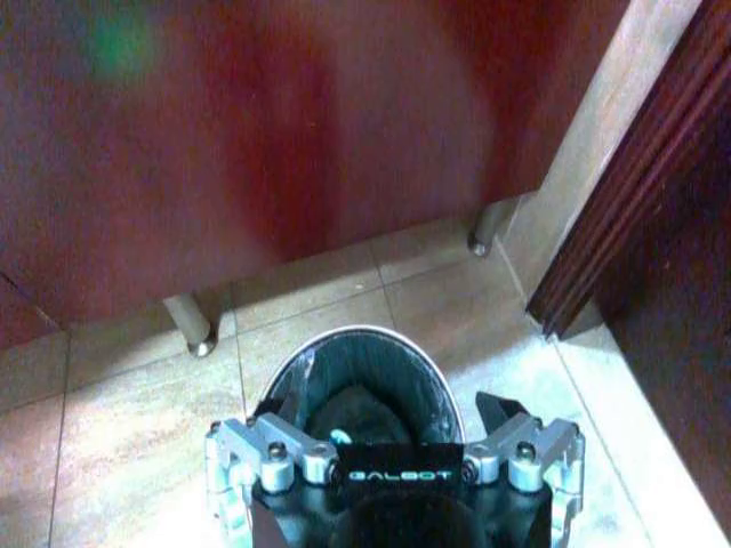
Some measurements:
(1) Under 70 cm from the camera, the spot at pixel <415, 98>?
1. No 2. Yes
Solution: 2.
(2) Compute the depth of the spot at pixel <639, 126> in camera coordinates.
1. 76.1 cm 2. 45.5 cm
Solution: 2.
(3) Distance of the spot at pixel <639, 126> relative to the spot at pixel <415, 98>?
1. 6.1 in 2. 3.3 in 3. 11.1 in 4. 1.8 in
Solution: 3.
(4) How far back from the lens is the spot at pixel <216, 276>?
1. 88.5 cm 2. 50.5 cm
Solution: 2.
